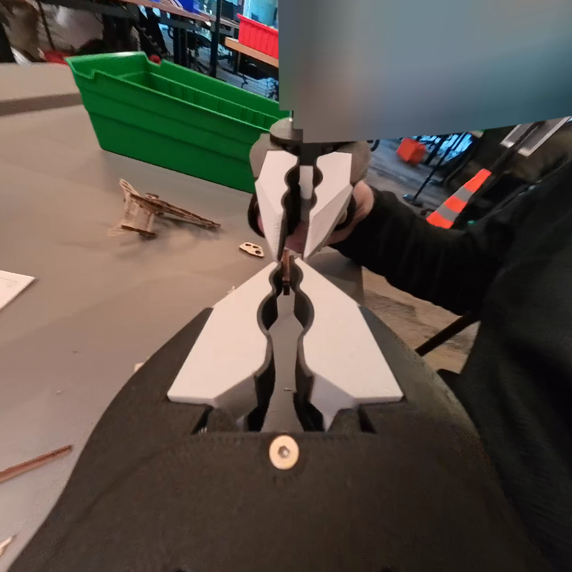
What's the depth of the grey table at <77, 309> in this frame? Round it.
20 cm
What's the depth of the green bin at <173, 124> in this frame? Round it.
33 cm
What's the depth of the spot at pixel <113, 54> in this frame? Round it.
36 cm
What's the depth of the spot at pixel <331, 335> in this frame? Round it.
8 cm
What's the depth of the spot at pixel <336, 196> in this frame? Round it.
15 cm
What's the depth of the spot at pixel <485, 416> in this frame? Round it.
17 cm
For this image, determine the depth of the spot at pixel <542, 326>. Round it.
16 cm
